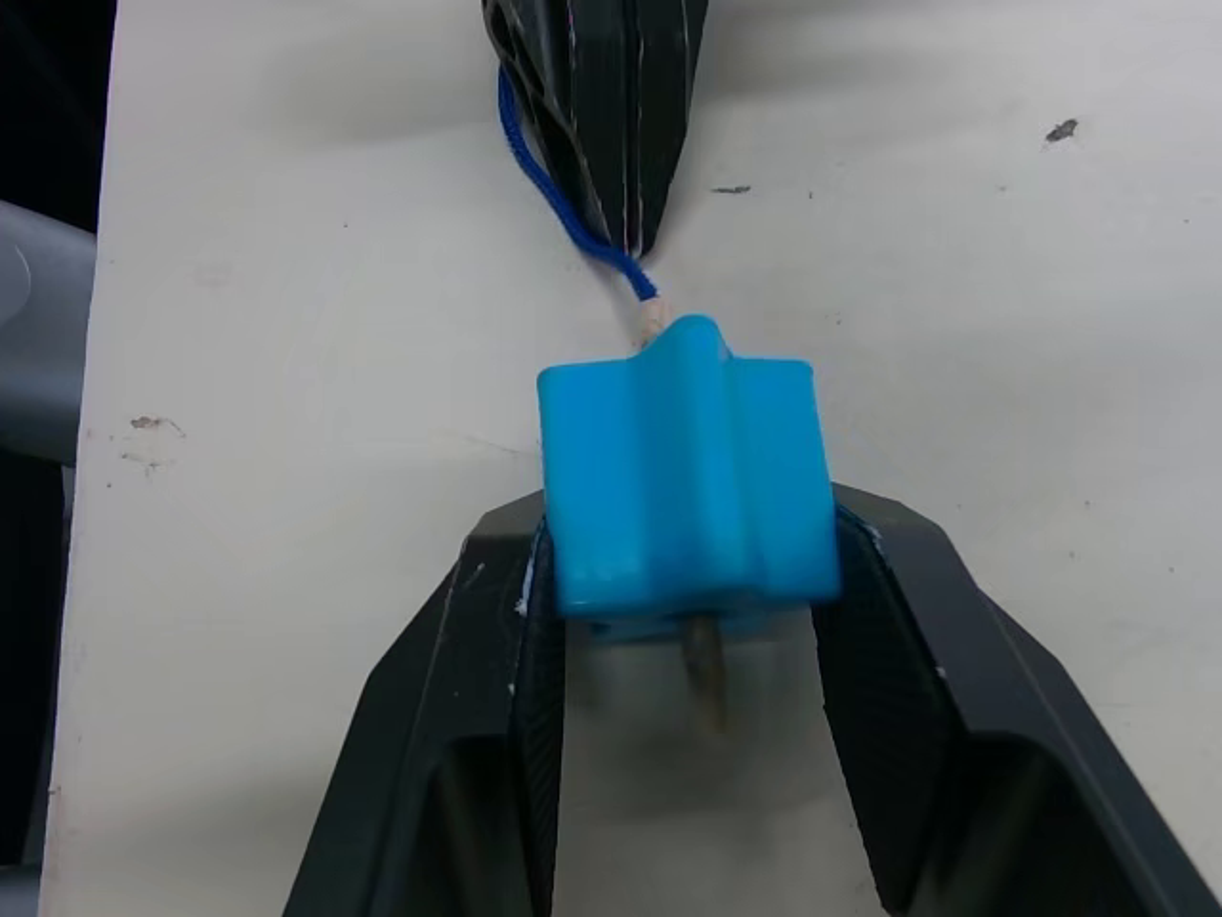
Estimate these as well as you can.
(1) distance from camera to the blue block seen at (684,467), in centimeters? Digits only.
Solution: 7.5
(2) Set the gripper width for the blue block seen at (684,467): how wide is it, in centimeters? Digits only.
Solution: 3.1
